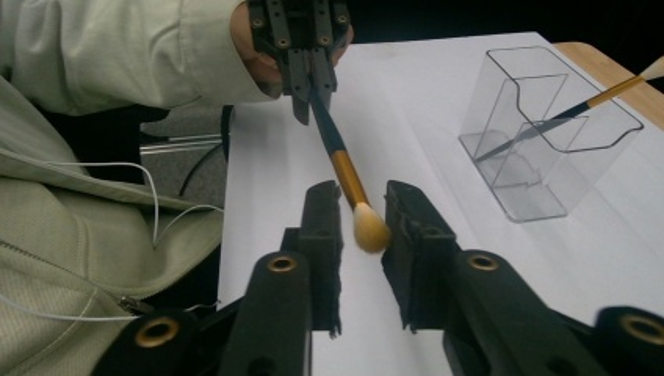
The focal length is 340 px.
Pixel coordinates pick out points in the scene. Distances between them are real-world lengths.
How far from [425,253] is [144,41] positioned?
326mm

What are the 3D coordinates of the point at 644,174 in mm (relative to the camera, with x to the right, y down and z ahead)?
(324, -15, 349)

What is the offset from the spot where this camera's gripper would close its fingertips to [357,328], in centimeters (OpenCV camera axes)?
(1.0, 9.2, 13.2)

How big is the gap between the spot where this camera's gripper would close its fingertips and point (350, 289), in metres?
0.168

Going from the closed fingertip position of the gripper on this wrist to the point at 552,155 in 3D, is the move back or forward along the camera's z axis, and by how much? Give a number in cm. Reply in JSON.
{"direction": "forward", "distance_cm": 13.6}

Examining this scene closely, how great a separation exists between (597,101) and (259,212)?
295mm

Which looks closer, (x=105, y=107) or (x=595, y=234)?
(x=595, y=234)

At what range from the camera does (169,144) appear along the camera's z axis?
54.73 inches

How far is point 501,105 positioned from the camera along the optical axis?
30.1cm

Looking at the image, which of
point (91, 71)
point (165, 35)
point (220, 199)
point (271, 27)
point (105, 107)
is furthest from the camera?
point (220, 199)

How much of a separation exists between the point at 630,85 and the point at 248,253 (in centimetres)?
31.8

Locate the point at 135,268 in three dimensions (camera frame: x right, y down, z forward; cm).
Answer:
(-16.7, 6.8, 28.9)

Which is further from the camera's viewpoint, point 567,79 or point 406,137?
point 406,137

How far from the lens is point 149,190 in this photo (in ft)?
1.184

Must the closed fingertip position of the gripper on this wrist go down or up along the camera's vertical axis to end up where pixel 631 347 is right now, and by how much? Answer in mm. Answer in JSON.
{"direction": "down", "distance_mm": 16}

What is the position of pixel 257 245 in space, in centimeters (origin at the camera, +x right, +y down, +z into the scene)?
(-6.3, 4.8, 29.2)

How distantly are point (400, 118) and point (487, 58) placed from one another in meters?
0.122

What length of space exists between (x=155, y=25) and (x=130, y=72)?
54mm

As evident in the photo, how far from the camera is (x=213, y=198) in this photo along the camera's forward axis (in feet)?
3.911

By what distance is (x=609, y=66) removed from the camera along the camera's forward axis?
53.2 centimetres

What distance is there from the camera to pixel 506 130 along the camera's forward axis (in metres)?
0.298

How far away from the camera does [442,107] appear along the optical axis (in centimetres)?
42.8

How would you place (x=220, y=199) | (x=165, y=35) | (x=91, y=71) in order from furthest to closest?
(x=220, y=199) > (x=91, y=71) > (x=165, y=35)

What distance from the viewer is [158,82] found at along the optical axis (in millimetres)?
316

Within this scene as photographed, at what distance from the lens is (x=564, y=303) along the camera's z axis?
25.6 cm

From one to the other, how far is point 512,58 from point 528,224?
0.157m

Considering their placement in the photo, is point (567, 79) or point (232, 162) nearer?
point (567, 79)
